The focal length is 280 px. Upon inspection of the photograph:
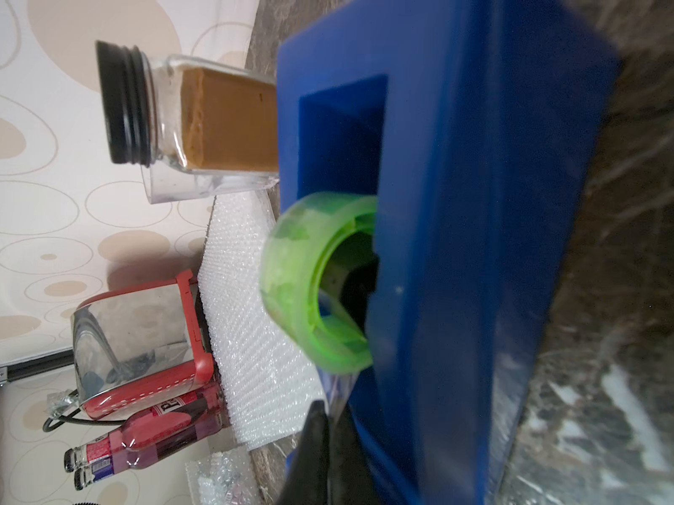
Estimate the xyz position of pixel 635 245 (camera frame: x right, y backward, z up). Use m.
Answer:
(0.077, -0.075, 0.002)

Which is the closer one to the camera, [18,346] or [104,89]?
[104,89]

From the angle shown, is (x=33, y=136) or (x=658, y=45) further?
(x=33, y=136)

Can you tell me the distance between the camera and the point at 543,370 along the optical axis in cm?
9.6

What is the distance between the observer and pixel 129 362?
0.417 m

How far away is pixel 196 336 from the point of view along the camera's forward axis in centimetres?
47.1

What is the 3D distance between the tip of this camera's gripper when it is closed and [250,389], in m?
0.285

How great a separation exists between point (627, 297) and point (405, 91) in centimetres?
8.0

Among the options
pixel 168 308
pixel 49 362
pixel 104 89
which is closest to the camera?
pixel 104 89

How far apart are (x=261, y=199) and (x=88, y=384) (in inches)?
15.48

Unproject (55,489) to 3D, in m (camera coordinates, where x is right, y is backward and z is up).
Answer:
(-0.622, -0.609, -0.488)

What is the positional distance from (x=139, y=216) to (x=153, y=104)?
0.401 metres

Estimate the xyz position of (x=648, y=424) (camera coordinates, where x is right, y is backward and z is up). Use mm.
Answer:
(83, -78, -43)

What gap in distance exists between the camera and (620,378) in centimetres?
8.1

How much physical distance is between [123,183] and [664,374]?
18.96 inches

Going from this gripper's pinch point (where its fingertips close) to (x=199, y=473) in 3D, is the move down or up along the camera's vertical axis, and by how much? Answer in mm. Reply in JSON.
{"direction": "down", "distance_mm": 250}

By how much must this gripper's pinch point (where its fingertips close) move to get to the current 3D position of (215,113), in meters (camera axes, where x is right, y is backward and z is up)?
(-0.049, -0.021, 0.104)

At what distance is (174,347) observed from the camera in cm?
45.4

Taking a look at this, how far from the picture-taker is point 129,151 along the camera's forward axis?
0.108 metres

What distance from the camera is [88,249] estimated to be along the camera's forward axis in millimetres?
444

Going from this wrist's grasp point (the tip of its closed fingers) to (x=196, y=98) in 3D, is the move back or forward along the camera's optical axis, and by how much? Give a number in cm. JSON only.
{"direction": "forward", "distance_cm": 1.7}

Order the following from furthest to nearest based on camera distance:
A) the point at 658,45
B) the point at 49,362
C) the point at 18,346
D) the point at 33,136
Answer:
the point at 49,362, the point at 18,346, the point at 33,136, the point at 658,45

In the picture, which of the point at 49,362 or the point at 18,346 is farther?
the point at 49,362

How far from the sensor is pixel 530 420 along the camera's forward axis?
3.97 inches

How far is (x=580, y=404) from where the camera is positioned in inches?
3.50

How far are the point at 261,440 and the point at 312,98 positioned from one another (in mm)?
371

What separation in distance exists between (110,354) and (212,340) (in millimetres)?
141
